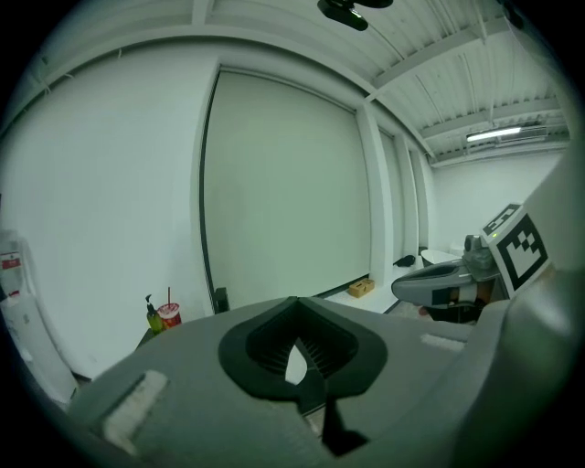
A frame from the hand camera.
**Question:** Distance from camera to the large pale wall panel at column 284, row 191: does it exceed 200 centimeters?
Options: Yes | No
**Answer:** No

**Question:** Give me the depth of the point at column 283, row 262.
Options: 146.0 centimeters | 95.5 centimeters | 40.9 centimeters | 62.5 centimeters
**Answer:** 95.5 centimeters

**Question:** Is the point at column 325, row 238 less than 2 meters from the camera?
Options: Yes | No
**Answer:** Yes

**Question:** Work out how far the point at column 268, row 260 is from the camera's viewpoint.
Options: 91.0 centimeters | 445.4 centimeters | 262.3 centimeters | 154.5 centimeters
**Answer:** 91.0 centimeters

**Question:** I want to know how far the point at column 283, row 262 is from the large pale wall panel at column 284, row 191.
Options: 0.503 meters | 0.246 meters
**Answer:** 0.503 meters

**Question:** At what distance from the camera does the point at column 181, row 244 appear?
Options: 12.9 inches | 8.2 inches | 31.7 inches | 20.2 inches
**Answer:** 20.2 inches

